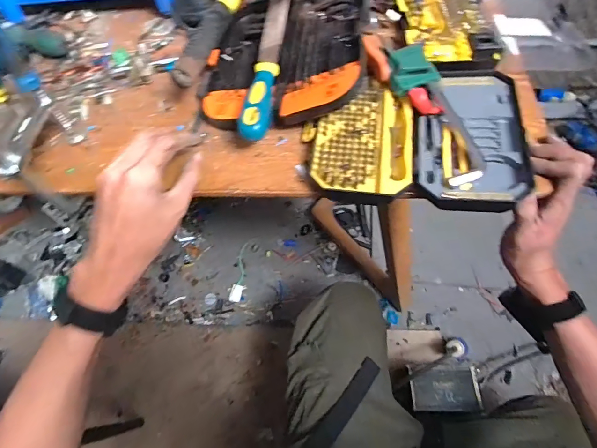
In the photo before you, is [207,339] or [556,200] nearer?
[556,200]

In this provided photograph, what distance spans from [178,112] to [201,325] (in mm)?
728

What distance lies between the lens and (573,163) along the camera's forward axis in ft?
1.188

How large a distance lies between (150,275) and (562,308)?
1.087 meters

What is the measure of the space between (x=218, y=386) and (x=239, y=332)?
0.149 metres

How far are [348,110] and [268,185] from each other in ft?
0.427

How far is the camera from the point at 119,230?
0.324 metres

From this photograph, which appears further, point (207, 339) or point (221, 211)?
point (221, 211)

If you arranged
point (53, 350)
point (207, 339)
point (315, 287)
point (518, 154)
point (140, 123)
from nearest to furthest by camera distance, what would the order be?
point (53, 350) < point (518, 154) < point (140, 123) < point (207, 339) < point (315, 287)

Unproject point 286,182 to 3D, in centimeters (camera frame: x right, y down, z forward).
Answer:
(-1.4, -4.6, 39.8)

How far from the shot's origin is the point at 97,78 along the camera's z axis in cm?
49.3

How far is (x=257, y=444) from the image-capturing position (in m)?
0.869

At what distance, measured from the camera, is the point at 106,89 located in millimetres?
488

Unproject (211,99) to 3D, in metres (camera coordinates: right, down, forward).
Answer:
(-0.108, -0.155, 0.443)

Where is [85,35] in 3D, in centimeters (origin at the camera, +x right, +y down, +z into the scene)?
(-33.9, -29.9, 56.6)

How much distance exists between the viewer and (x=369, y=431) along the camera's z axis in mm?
577

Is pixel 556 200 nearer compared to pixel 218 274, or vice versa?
pixel 556 200

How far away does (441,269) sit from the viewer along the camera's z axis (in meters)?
1.067

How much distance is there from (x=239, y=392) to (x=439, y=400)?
19.61 inches

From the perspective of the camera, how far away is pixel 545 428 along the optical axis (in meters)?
0.657

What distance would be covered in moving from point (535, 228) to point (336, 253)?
779 millimetres

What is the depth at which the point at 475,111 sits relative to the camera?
400mm

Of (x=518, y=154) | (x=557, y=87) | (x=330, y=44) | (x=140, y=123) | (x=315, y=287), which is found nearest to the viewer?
(x=518, y=154)
